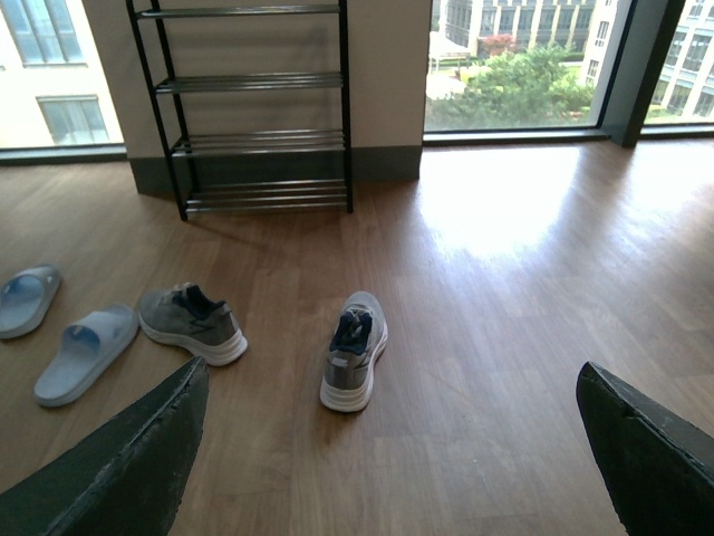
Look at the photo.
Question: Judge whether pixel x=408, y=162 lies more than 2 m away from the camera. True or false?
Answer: false

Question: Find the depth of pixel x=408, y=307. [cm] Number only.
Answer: 93.5

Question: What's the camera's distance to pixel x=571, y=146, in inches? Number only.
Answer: 70.8

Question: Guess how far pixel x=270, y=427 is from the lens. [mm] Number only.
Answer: 693

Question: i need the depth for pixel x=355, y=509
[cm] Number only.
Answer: 58.4

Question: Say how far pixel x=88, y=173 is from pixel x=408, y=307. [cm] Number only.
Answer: 136.7

